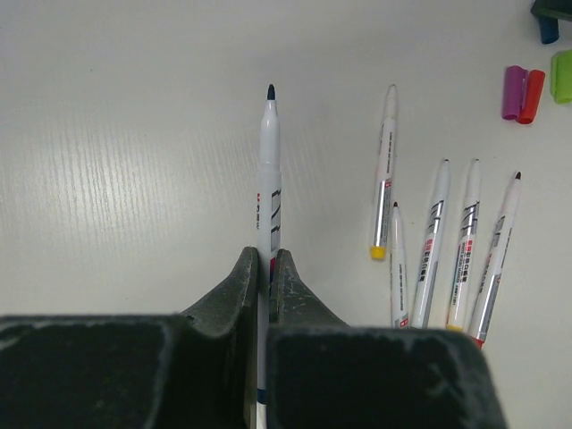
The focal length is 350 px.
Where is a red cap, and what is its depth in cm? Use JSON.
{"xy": [534, 82], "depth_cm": 26.6}
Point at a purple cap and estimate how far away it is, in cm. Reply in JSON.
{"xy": [515, 75], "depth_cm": 26.6}
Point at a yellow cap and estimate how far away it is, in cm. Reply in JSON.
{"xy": [378, 252], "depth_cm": 23.7}
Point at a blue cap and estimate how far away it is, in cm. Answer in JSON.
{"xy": [549, 24], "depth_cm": 27.9}
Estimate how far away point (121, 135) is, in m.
0.235
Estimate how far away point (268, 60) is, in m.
0.254
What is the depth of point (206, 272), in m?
0.227
